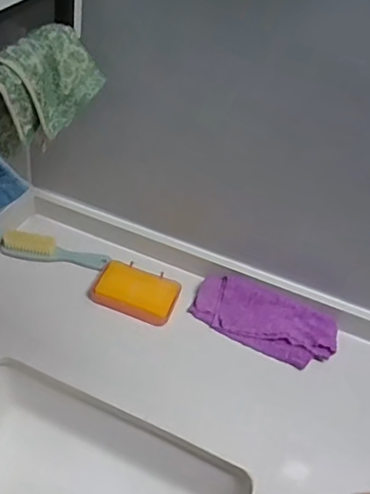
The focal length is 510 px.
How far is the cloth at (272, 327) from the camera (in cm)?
69.4
